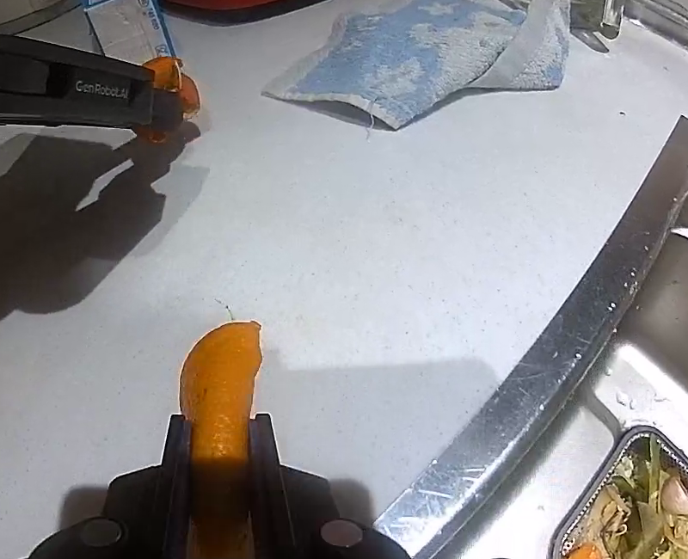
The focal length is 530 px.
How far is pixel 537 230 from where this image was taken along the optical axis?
8.15 inches

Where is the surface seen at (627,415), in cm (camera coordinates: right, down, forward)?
(22.3, 9.7, 35.6)

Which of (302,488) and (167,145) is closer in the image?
(302,488)

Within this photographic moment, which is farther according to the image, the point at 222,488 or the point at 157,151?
the point at 157,151

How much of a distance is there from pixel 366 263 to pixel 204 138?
0.115m

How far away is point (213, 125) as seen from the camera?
0.851ft

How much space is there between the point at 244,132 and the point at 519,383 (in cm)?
17.4

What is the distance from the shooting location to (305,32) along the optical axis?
324 mm

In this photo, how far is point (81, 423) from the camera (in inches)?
6.23

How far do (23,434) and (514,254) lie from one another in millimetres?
193

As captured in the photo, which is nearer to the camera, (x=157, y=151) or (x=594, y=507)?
(x=157, y=151)

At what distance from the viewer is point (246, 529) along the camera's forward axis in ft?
0.376

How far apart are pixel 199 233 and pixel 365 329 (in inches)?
3.23

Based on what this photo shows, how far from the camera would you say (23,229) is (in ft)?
0.722

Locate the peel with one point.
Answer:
[173, 76]

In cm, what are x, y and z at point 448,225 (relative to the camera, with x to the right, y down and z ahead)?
(4.2, -2.1, 21.0)

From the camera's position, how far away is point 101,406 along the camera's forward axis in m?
0.163

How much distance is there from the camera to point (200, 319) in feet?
0.607
